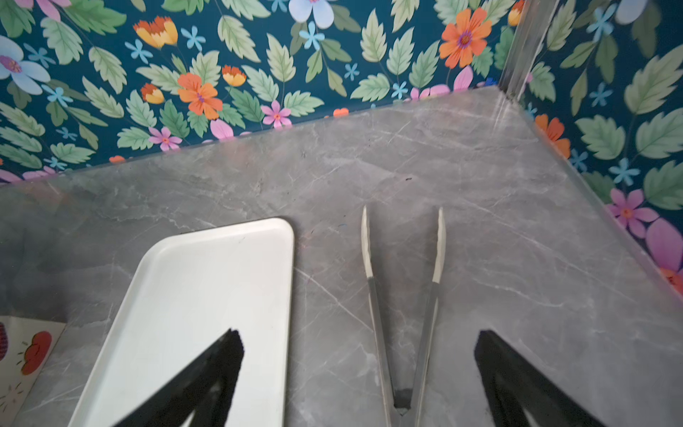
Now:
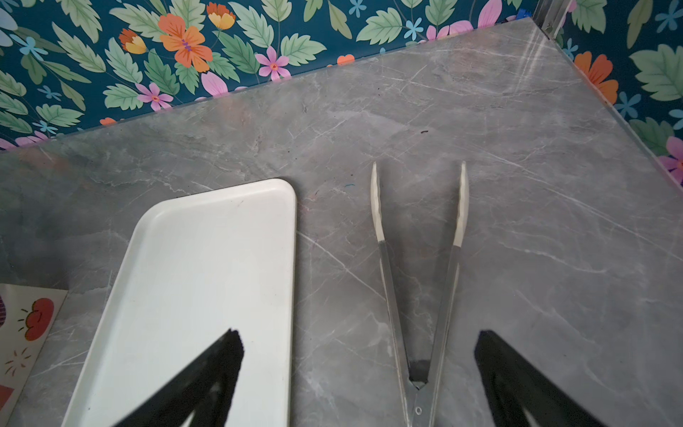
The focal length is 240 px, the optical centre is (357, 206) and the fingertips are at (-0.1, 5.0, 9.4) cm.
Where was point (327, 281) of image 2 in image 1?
[320, 314]
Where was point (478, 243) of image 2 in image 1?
[455, 280]
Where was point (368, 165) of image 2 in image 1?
[359, 208]
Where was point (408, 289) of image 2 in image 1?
[394, 321]
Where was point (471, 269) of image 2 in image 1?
[449, 303]
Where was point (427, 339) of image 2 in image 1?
[410, 369]
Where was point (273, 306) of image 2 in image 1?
[269, 338]
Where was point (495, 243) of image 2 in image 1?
[469, 280]
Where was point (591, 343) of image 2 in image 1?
[552, 370]
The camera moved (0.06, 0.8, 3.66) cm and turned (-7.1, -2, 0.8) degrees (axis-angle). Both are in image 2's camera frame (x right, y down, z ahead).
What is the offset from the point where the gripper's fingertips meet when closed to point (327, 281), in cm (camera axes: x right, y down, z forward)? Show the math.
Same point in image 1: (320, 314)
Lens distortion: small
With the camera's turn undone = (320, 314) rotated by (7.1, 2, -0.8) degrees = (331, 280)
Disparity in x = 331 - 327 = 4 px, too small to triangulate
Depth by eye ~ 24.9 cm
Right of the camera ~ -3.1 cm
Down from the camera ~ 7.3 cm
Offset = (right, down, depth) - fingertips = (-3.1, 7.3, 24.9) - (-0.1, 5.0, 9.4) = (-3.0, 2.3, 15.5) cm
Between the fingers? no
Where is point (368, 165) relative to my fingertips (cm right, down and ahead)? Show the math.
Same point in image 1: (359, 208)
Lens distortion: small, but non-square pixels can throw off triangulation
Depth by eye ~ 30.6 cm
Right of the camera ~ 1.4 cm
Down from the camera ~ -4.8 cm
Offset = (right, down, depth) - fingertips = (1.4, -4.8, 30.6) - (-0.1, 5.0, 9.4) = (1.5, -9.8, 21.2) cm
Between the fingers? no
